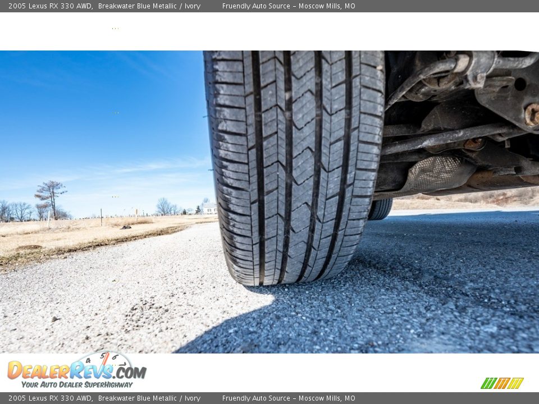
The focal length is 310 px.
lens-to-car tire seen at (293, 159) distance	0.44 metres
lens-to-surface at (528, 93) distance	0.48 metres
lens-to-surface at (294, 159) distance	0.44 metres
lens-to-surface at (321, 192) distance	0.47 metres
